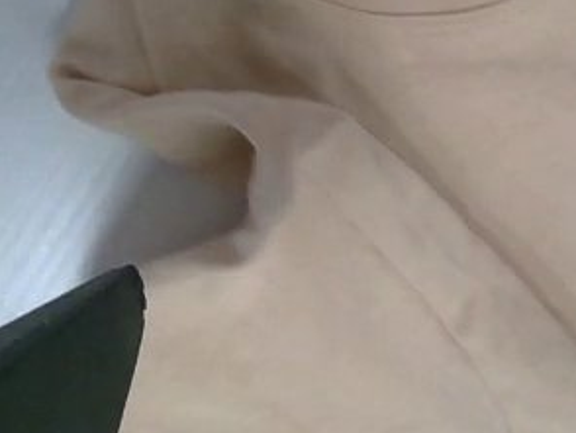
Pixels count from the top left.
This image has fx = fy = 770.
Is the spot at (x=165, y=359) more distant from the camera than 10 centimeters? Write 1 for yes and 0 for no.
1
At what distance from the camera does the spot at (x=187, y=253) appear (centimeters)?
22.6
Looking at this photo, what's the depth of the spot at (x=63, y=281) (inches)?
8.6
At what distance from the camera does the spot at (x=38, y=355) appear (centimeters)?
10.8
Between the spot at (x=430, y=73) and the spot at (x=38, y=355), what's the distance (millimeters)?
154
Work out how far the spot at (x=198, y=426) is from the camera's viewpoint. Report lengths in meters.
0.250
